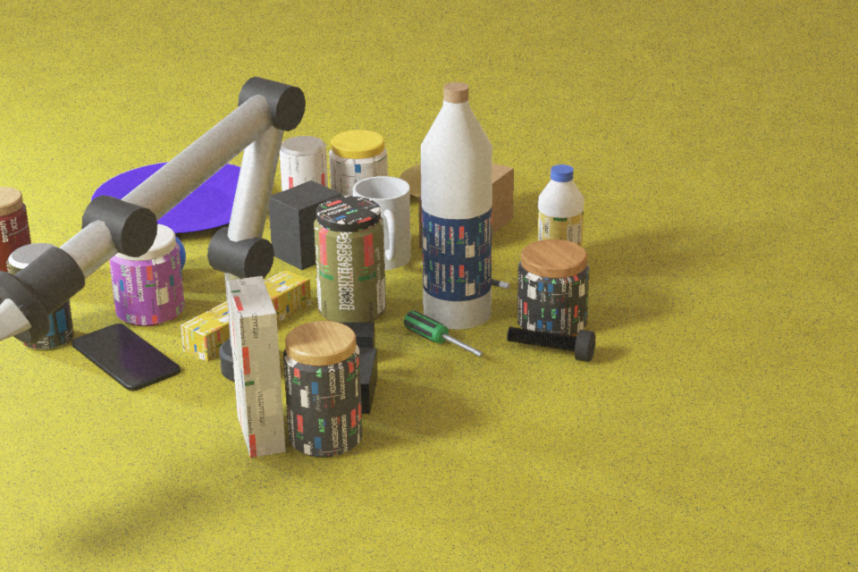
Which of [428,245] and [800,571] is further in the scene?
[428,245]

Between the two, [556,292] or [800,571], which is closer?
[800,571]

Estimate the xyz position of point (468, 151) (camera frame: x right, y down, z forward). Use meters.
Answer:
(0.048, -0.162, 1.903)

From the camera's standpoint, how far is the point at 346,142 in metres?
2.281

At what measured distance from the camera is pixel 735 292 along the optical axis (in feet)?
6.844

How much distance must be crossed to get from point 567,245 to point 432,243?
172 millimetres

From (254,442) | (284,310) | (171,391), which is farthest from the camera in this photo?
(284,310)

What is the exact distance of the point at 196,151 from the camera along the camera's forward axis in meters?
1.710

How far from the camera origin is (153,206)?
164.8cm

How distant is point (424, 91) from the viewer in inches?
108.72

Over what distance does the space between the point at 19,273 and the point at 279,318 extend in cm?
51.1

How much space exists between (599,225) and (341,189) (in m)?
0.376

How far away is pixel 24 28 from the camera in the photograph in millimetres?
3100

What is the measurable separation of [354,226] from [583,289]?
295mm

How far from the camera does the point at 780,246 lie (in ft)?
7.238

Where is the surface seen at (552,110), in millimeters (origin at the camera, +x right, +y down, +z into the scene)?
(210, -298, 2674)

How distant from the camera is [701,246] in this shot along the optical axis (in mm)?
2210
